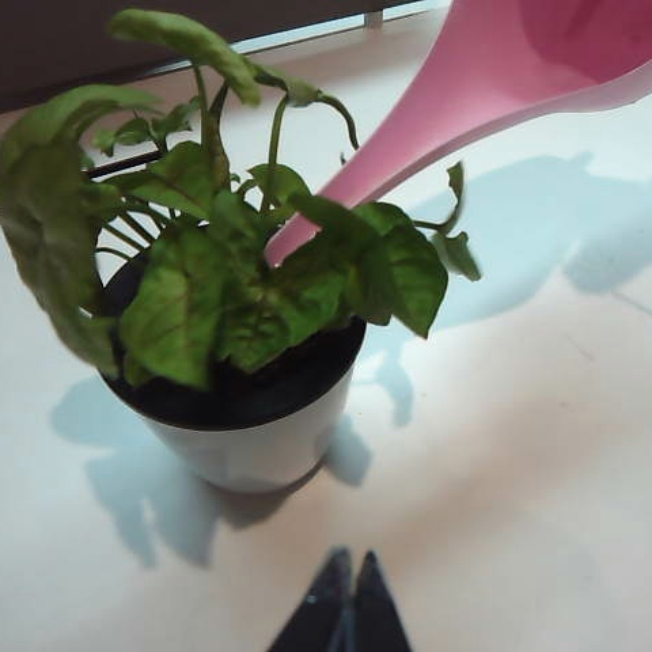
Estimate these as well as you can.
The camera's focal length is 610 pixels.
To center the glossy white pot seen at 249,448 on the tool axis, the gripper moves 7.4 cm to the left and 11.9 cm down.
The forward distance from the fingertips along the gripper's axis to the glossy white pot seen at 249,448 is 17.0 cm.
